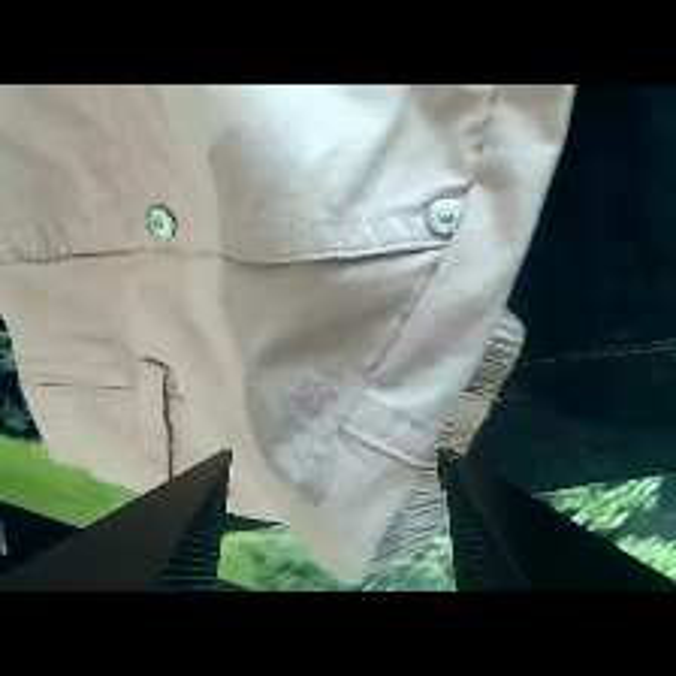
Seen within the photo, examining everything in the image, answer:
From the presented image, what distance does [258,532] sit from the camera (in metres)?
0.307

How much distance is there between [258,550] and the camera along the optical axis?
31.0 cm
